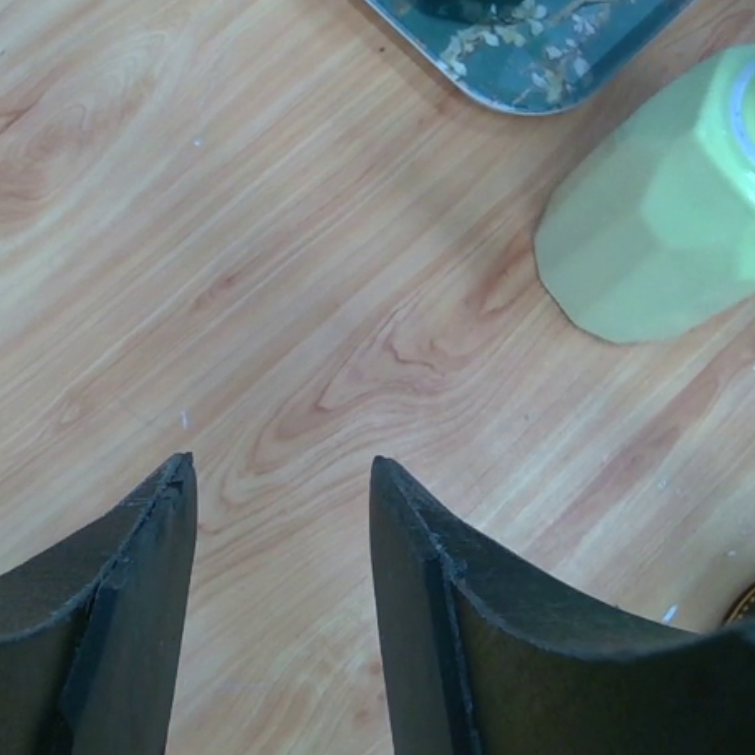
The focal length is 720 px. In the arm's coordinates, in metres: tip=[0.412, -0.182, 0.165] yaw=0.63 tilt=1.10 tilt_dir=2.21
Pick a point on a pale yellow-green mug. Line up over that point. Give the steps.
Pale yellow-green mug: pixel (730, 181)
Where the gripper would land: (283, 504)
Gap right in the picture ~ 0.134 m
Gap up in the picture ~ 0.093 m
Picture right, in the arm's axes = (cos(yaw), sin(yaw)) = (cos(0.63), sin(0.63)) = (0.808, 0.589)
Picture up, in the arm's axes = (-sin(yaw), cos(yaw)) = (-0.589, 0.808)
Move = gap right * picture right + gap up * picture up = 0.134 * (0.808, 0.589) + 0.093 * (-0.589, 0.808) = (0.053, 0.154) m
New position = tip + move = (0.412, -0.182) + (0.053, 0.154) = (0.465, -0.028) m
Distance to move = sqrt(0.053**2 + 0.154**2) = 0.163 m
Lined up already (within 0.02 m)? 0.163 >= 0.02, so no
